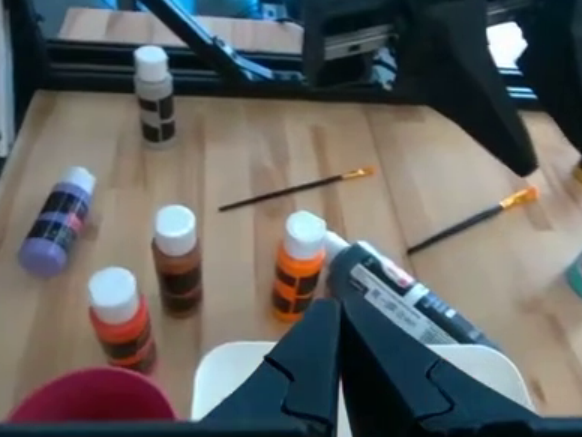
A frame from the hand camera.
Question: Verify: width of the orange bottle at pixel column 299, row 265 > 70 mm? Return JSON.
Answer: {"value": false}

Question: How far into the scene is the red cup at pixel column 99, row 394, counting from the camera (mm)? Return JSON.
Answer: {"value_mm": 222}

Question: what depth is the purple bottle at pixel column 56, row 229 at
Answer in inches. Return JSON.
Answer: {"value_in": 15.0}

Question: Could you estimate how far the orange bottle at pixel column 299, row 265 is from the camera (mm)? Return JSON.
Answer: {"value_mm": 336}

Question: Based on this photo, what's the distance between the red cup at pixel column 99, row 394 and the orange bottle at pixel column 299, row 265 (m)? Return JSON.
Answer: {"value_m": 0.155}

